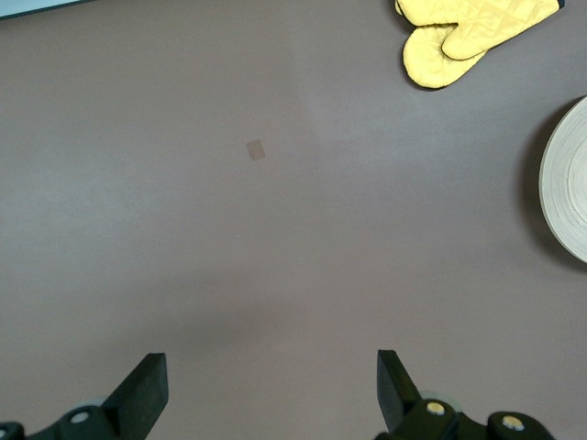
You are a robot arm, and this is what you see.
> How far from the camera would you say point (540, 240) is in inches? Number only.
22.8
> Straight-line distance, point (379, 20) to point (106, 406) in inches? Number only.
24.0
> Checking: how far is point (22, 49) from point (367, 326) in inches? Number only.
28.2
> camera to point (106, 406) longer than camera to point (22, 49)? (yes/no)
no
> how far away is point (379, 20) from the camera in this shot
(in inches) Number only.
21.8
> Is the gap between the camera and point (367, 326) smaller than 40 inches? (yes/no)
yes
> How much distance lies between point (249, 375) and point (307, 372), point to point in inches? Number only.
4.0
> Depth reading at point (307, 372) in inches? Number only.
23.8
